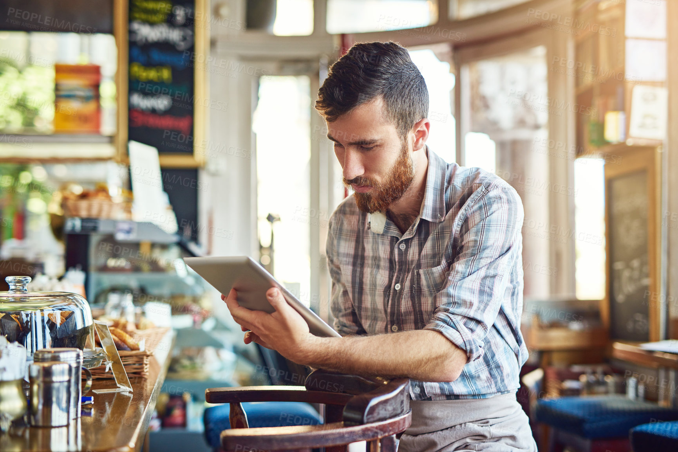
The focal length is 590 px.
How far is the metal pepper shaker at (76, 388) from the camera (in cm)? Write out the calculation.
Edges: (38, 349), (79, 416)
Real size ≈ 12.6 cm
Size in pixels = √((79 − 38)² + (416 − 349)²) = 79 px
Distance = focal length × real size / size in pixels = 590 × 12.6 / 79 = 94.1 cm
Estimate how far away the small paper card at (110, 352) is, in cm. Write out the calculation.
Edges: (104, 321), (104, 393)
Real size ≈ 15.5 cm
Size in pixels = 393 − 321 = 72 px
Distance = focal length × real size / size in pixels = 590 × 15.5 / 72 = 127.0 cm
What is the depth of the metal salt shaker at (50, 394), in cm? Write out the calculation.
Edges: (50, 361), (50, 426)
Real size ≈ 10.1 cm
Size in pixels = 426 − 361 = 65 px
Distance = focal length × real size / size in pixels = 590 × 10.1 / 65 = 91.7 cm
